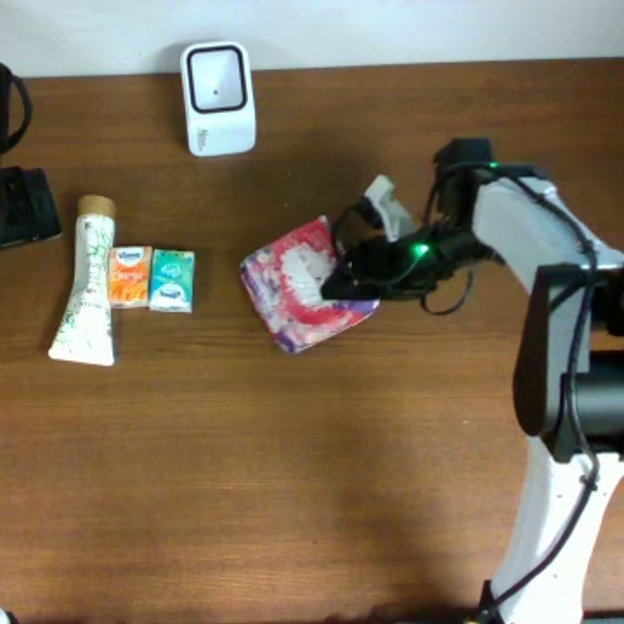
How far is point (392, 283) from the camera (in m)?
0.839
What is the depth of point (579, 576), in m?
0.636
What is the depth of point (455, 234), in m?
0.812
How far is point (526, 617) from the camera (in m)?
0.657
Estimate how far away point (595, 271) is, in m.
0.561
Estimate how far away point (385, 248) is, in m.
0.853
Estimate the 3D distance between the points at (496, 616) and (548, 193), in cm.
37.2
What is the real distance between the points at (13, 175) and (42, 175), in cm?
3.8
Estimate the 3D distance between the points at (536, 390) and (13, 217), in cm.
45.1
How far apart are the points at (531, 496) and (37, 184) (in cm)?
50.3
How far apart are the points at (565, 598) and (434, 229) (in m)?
0.376
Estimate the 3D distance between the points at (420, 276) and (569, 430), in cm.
32.2
